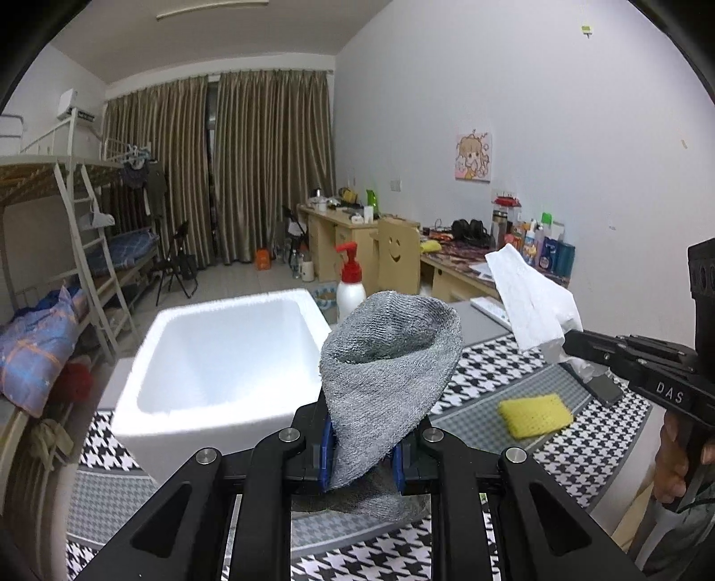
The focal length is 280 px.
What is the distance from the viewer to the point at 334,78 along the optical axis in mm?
2819

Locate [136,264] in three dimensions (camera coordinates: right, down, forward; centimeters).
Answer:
(-231.3, -49.1, 212.2)

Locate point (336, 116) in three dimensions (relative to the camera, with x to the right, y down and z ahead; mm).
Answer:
(-320, -2621, 3018)

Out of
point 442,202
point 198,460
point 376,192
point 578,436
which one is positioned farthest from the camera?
point 376,192

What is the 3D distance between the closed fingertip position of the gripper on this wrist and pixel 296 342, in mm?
171

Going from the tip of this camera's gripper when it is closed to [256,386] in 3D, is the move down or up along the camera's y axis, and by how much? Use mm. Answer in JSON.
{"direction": "down", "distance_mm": 55}

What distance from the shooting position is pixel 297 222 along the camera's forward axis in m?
3.00

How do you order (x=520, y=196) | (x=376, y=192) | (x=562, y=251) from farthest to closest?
(x=376, y=192)
(x=520, y=196)
(x=562, y=251)

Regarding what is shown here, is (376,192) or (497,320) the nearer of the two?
(497,320)

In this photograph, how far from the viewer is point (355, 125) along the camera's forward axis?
260.6 cm

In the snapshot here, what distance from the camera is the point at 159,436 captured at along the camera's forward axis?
117mm

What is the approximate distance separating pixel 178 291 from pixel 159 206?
3.759ft

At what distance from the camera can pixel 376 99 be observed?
210.8 centimetres

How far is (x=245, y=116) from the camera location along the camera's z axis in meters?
2.64

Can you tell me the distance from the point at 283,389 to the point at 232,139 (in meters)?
3.64

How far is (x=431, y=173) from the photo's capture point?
1729 millimetres

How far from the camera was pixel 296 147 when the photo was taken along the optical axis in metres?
3.11

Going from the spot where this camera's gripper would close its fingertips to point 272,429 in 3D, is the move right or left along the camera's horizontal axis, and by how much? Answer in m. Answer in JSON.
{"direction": "left", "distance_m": 0.050}

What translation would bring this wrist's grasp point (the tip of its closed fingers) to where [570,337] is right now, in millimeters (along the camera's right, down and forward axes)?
(151, -16, 24)

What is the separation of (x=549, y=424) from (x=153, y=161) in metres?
3.94

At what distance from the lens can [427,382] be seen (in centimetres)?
8.5

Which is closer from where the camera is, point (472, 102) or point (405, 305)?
point (405, 305)

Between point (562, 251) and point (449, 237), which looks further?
point (449, 237)

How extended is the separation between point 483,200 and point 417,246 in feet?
2.16

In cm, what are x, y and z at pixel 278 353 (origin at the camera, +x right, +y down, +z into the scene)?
(-9.3, 4.8, 30.4)

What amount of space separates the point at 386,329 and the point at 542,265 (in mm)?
1247

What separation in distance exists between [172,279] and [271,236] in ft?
4.64
